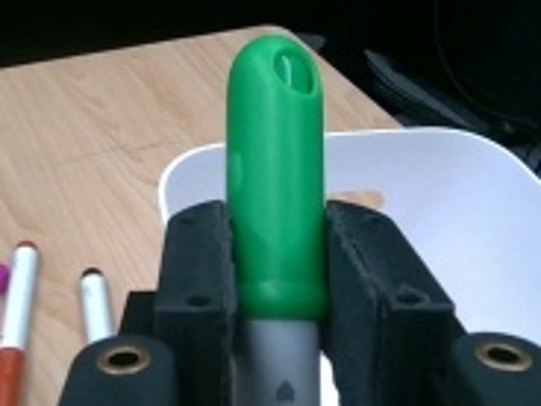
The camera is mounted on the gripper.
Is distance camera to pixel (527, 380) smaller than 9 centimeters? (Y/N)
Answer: Y
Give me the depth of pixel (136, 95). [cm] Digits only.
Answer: 57.2
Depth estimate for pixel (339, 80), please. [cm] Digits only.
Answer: 64.2
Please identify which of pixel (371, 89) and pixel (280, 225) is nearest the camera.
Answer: pixel (280, 225)
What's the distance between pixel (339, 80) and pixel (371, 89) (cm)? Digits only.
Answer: 115.6
